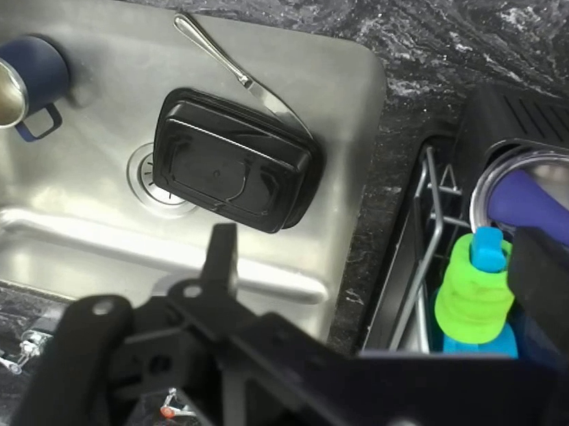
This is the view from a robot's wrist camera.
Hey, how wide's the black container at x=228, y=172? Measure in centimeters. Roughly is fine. 15 cm
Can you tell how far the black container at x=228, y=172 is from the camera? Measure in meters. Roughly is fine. 0.65 m
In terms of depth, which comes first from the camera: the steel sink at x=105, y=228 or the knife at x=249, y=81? the knife
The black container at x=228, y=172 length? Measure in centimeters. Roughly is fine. 22 cm
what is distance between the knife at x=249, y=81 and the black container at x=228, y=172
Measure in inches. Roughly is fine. 5 in
